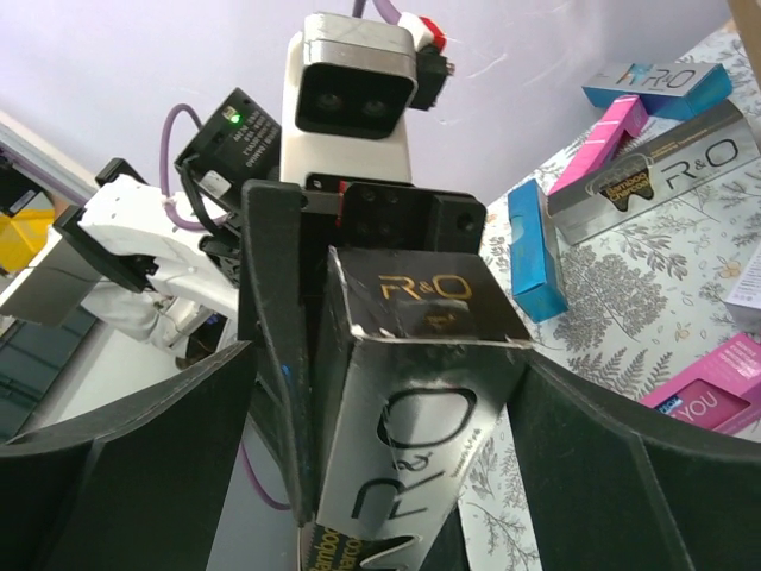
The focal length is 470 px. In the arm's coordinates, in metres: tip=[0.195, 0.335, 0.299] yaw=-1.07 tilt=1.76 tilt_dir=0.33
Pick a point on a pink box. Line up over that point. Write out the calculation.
Pink box: pixel (715, 395)
Where the gripper would land: (376, 350)
Offset right in the picture ≈ 0.077 m
Offset up in the picture ≈ 0.104 m (measured parallel to the ground, though from here the point appears below the landing spot)
Picture right, in the arm's axes = (cos(yaw), sin(yaw)) = (cos(-1.07), sin(-1.07)) = (0.480, -0.877)
Picture up, in the arm's axes = (-sin(yaw), cos(yaw)) = (0.877, 0.480)
Move = offset right × picture right + offset up × picture up = 0.077 × (0.480, -0.877) + 0.104 × (0.877, 0.480) = (0.128, -0.018) m
New position = tip + move = (0.195, 0.335) + (0.128, -0.018) = (0.323, 0.317) m
Distance to move = √(0.128² + (-0.018)²) = 0.129 m
Lined up before moving (within 0.02 m)? 0.129 ≥ 0.02, so no
